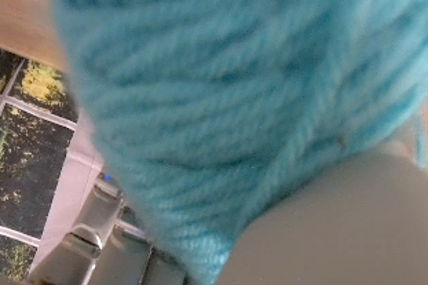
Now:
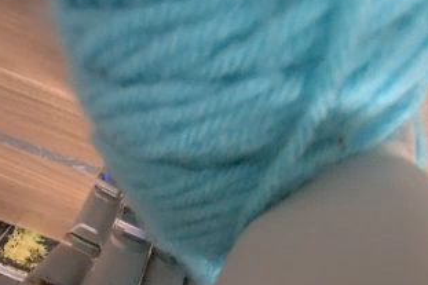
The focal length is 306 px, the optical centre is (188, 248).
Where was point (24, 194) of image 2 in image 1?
[35, 13]
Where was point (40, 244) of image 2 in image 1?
[57, 80]
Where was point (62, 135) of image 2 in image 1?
out of view
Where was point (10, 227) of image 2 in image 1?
[23, 61]
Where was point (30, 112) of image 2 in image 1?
out of view
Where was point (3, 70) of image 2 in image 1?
out of view
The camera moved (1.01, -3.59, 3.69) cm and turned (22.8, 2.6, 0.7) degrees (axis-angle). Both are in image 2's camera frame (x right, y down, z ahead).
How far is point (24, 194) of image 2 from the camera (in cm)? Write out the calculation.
In image 1: (35, 13)
Lens distortion: small, but non-square pixels can throw off triangulation
Estimated depth ≈ 43.6 cm
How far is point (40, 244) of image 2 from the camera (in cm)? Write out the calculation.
In image 1: (57, 80)
Lens distortion: small, but non-square pixels can throw off triangulation
Estimated depth ≈ 55.8 cm
